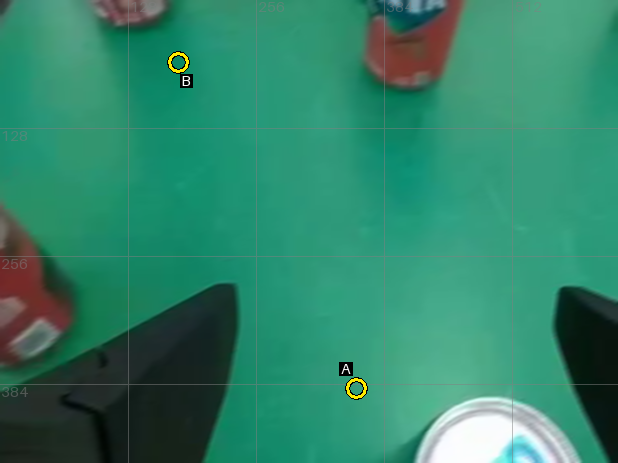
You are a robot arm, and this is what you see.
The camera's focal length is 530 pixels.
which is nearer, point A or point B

Point A

